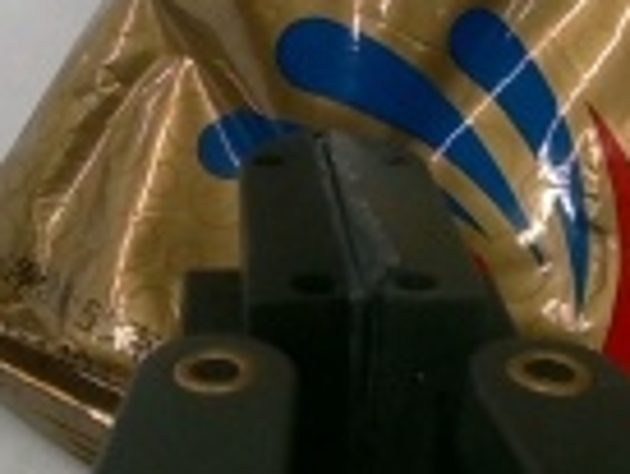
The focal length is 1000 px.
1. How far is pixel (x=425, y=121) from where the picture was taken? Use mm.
Around 112mm.
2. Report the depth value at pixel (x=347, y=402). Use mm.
82mm, roughly.
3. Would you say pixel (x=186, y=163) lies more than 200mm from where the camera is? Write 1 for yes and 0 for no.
0
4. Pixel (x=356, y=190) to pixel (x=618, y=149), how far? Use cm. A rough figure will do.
I get 3cm.
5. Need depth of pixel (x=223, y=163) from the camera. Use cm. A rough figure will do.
11cm from the camera.
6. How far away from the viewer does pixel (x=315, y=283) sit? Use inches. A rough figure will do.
Close to 3in.
